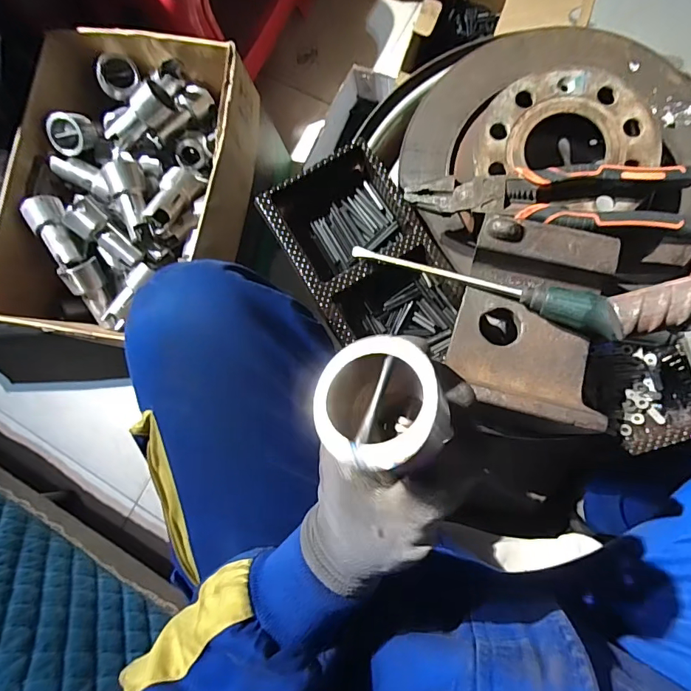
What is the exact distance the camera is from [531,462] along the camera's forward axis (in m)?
0.692

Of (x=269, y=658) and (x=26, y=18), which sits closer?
(x=269, y=658)

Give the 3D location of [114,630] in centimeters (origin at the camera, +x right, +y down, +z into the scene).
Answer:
(-25.8, 32.0, 50.7)

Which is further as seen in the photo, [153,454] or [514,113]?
[514,113]

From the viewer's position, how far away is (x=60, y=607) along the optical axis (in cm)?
49.6

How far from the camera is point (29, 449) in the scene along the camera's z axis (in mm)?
789

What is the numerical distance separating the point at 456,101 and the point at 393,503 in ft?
1.217

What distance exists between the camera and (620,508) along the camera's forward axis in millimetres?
511

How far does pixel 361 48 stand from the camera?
0.813 metres

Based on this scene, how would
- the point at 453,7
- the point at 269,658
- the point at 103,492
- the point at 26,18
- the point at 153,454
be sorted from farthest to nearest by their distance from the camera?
the point at 103,492 > the point at 453,7 > the point at 26,18 > the point at 153,454 > the point at 269,658

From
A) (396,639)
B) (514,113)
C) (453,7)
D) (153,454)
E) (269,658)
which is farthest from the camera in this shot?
(453,7)

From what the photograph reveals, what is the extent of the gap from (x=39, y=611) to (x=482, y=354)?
0.525 meters

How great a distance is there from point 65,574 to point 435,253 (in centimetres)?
56.8

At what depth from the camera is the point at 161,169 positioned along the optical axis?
0.596m

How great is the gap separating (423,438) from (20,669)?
500 millimetres

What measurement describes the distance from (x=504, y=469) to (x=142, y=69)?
0.766 m

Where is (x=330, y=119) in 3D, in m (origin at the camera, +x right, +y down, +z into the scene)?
(-0.022, -0.348, 0.694)

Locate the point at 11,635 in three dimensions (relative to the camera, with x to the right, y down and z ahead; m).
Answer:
(-0.324, 0.282, 0.442)

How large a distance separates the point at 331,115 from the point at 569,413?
1.981 ft

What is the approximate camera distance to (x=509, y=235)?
0.327 m

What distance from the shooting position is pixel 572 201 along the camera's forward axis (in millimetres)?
361

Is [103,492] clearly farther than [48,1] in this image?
Yes

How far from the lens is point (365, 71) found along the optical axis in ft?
2.255
